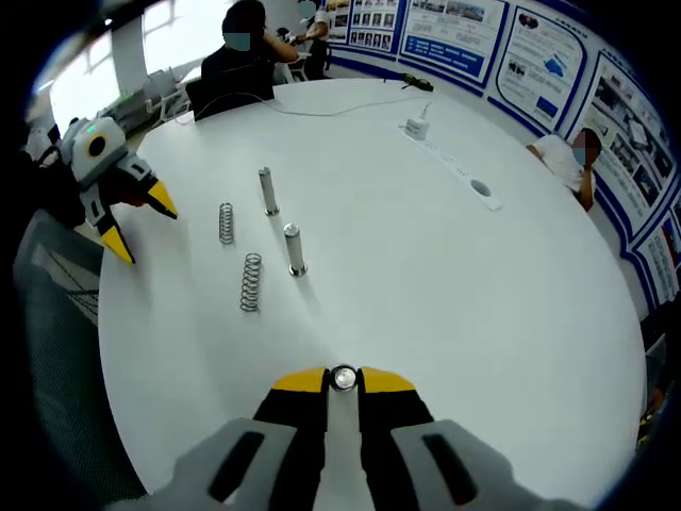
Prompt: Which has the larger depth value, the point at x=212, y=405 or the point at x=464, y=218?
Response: the point at x=464, y=218

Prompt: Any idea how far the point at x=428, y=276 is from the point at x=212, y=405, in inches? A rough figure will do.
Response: approx. 9 in

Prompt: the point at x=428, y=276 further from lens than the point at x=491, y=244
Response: no

